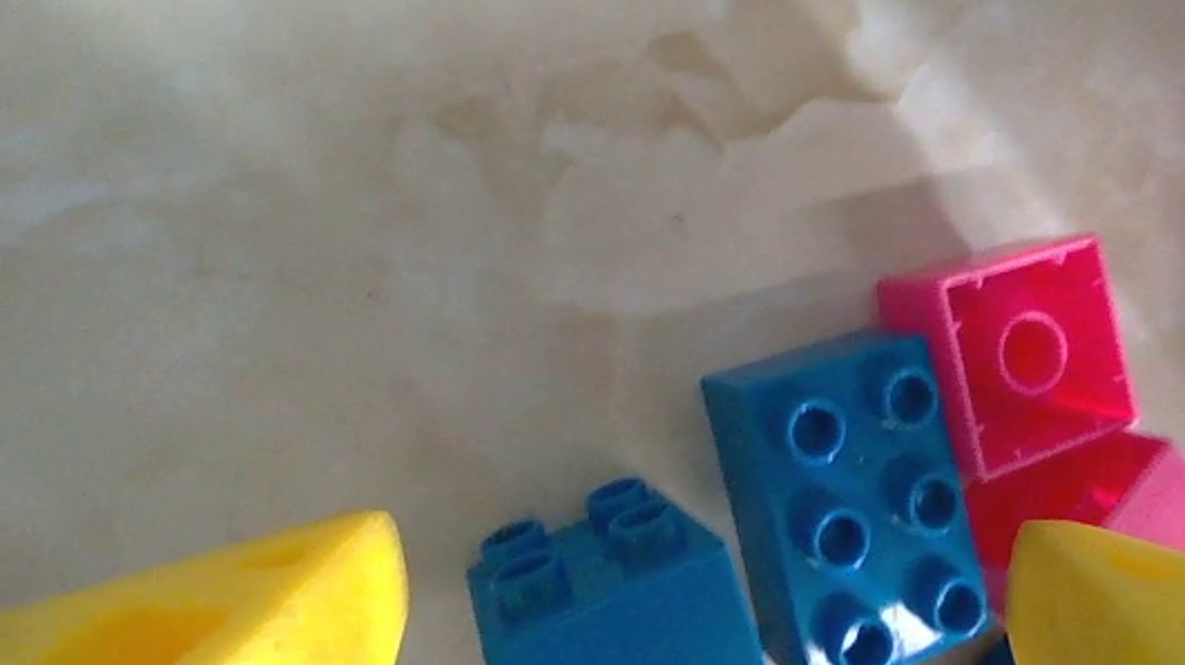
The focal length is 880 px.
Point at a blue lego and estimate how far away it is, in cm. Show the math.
Pixel: (831, 436)
Opposite edges: (742, 540), (959, 489)
Apparent span = sqrt((959 - 742)**2 + (540 - 489)**2) = 223 px
True span ~ 3.4 cm
Depth = focal length * true span / apparent span = 880 * 3.4 / 223 = 13.4 cm
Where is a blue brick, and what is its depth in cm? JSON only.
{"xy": [612, 619], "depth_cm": 10.5}
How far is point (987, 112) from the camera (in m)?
0.16
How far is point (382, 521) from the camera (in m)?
0.09
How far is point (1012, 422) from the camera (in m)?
0.14
